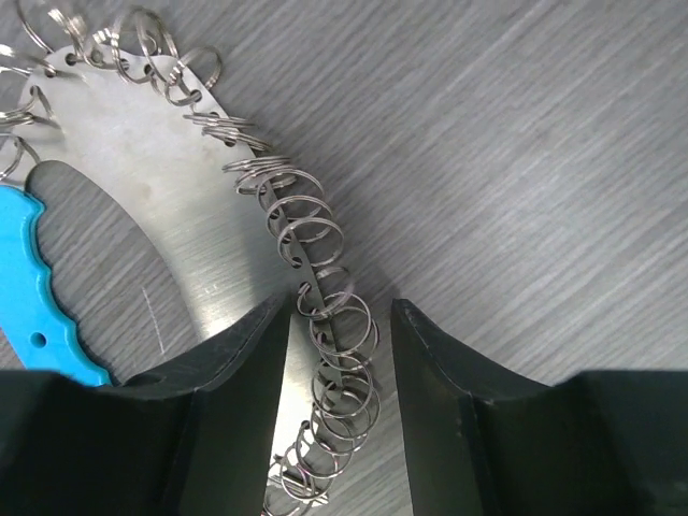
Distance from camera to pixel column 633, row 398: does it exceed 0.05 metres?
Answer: no
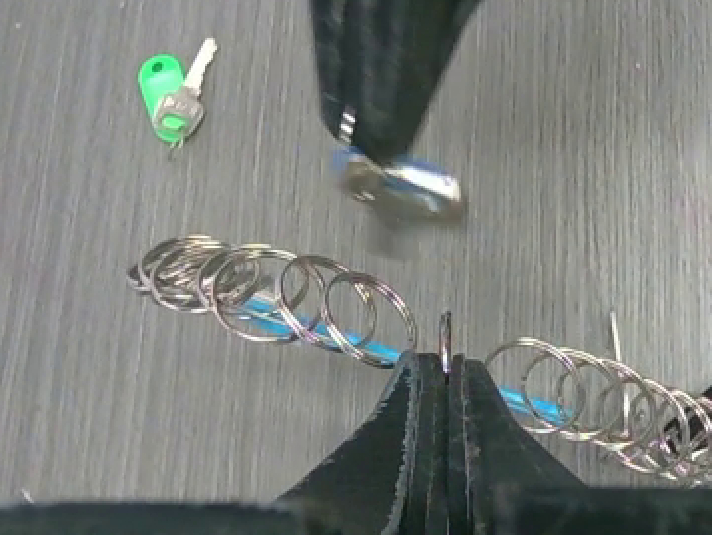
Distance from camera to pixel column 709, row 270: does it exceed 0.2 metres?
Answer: yes
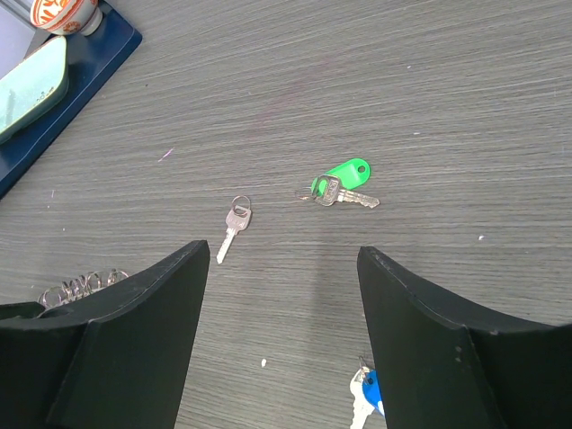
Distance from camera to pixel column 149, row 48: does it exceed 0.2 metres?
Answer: yes
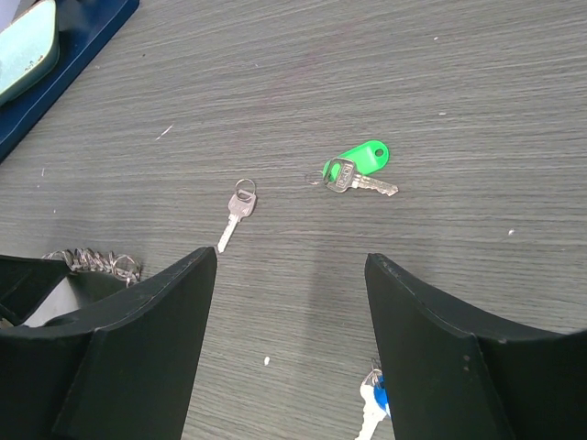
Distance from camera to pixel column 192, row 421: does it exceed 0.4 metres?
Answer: no
